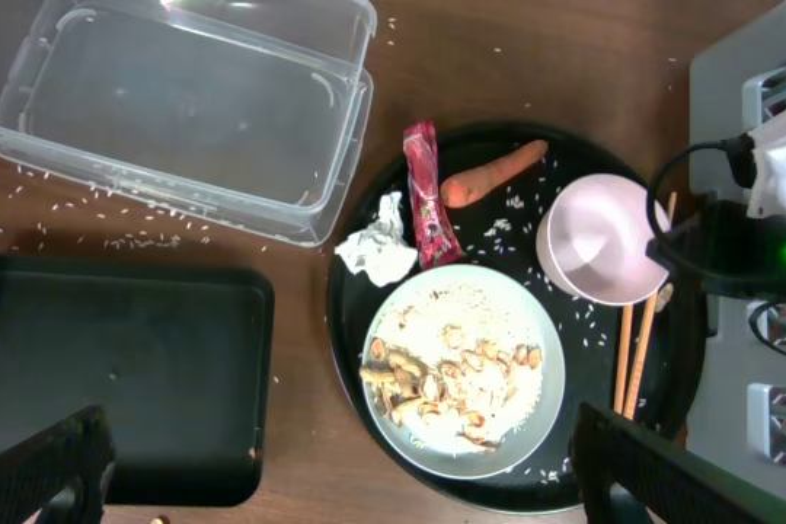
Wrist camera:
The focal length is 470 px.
1. Quick check: fingertips to the red crinkled wrapper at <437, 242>, along the approach axis, how far?
Approx. 33.0 cm
2. Looking at the gripper, is the shallow black tray at <56, 335> off to its left or its right?
Left
3. Along the gripper's forward direction, how far do the fingertips have left to the shallow black tray at <56, 335>?
Approx. 26.5 cm
